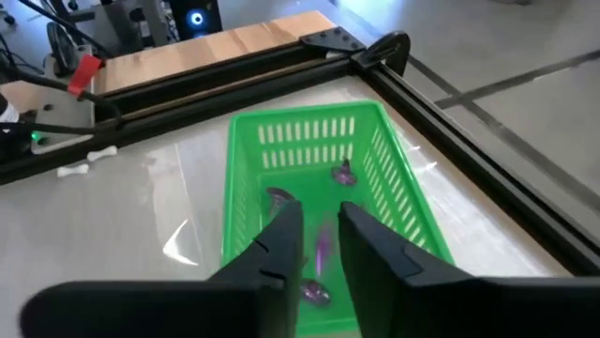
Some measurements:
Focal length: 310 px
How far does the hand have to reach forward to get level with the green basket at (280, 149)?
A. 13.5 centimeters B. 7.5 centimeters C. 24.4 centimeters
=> A. 13.5 centimeters
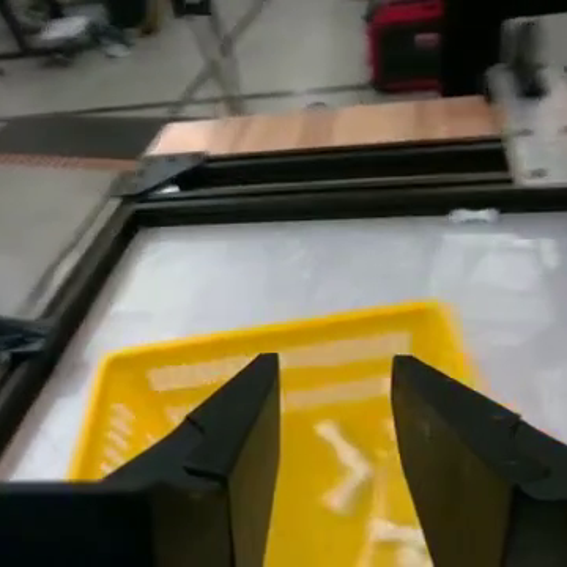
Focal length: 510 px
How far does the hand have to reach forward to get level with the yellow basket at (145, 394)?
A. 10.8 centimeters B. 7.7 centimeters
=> A. 10.8 centimeters
